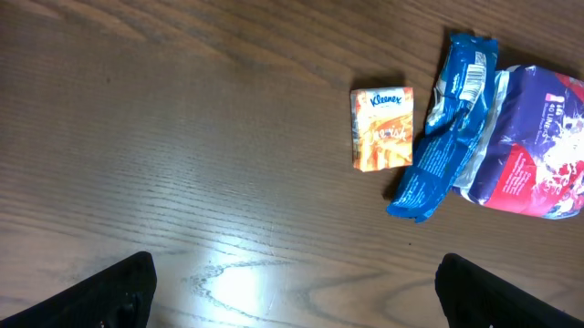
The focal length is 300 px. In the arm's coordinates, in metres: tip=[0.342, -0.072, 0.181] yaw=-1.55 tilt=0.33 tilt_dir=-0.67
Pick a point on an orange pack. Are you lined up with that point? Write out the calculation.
Orange pack: at (381, 106)
Spot straight below the gripper: (249, 160)
Offset right in the picture ≈ 0.113 m
Offset up in the picture ≈ 0.052 m
Picture right, in the arm's axes = (cos(yaw), sin(yaw)) = (cos(-1.55), sin(-1.55)) = (0.021, -1.000)
Picture up, in the arm's axes = (-sin(yaw), cos(yaw)) = (1.000, 0.021)
Move = offset right × picture right + offset up × picture up = 0.113 × (0.021, -1.000) + 0.052 × (1.000, 0.021) = (0.054, -0.112) m
Target = tip + move = (0.342, -0.072) + (0.054, -0.112) = (0.396, -0.184) m
Length of the move = √(0.054² + (-0.112)²) = 0.124 m
Lined up (within 0.02 m)? 0.124 ≥ 0.02, so no
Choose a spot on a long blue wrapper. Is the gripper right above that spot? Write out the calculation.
Long blue wrapper: at (465, 85)
Spot straight below the gripper: (249, 160)
Offset right in the picture ≈ 0.195 m
Offset up in the picture ≈ 0.071 m
Picture right, in the arm's axes = (cos(yaw), sin(yaw)) = (cos(-1.55), sin(-1.55)) = (0.021, -1.000)
Picture up, in the arm's axes = (-sin(yaw), cos(yaw)) = (1.000, 0.021)
Move = offset right × picture right + offset up × picture up = 0.195 × (0.021, -1.000) + 0.071 × (1.000, 0.021) = (0.075, -0.194) m
Target = tip + move = (0.342, -0.072) + (0.075, -0.194) = (0.417, -0.266) m
Length of the move = √(0.075² + (-0.194)²) = 0.208 m
Lined up (within 0.02 m)? 0.208 ≥ 0.02, so no
